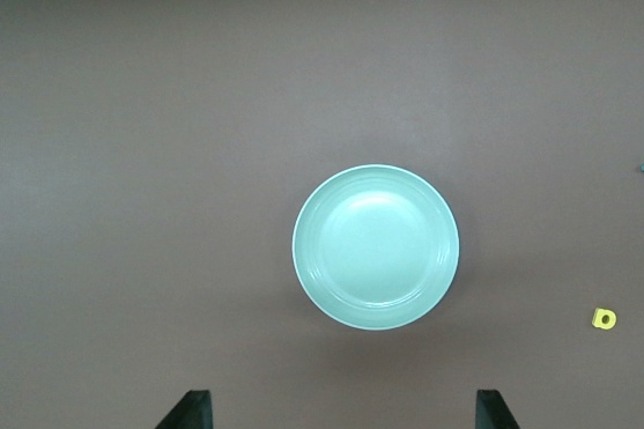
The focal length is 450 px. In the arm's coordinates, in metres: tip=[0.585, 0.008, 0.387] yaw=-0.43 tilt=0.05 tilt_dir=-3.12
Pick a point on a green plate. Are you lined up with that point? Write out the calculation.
Green plate: at (377, 248)
Where the gripper would land: (379, 247)
Gap right in the picture ~ -0.002 m
Gap up in the picture ~ -0.001 m
Picture right, in the arm's axes = (cos(yaw), sin(yaw)) = (cos(-0.43), sin(-0.43)) = (0.909, -0.417)
Picture up, in the arm's axes = (-sin(yaw), cos(yaw)) = (0.417, 0.909)
Move = gap right * picture right + gap up * picture up = -0.002 * (0.909, -0.417) + (-0.001) * (0.417, 0.909) = (-0.002, 0.000) m
Goal = tip + move = (0.585, 0.008) + (-0.002, 0.000) = (0.583, 0.008) m
Length of the move = sqrt((-0.002)**2 + 0.000**2) = 0.002 m
Lined up (within 0.02 m)? 0.002 < 0.02, so yes
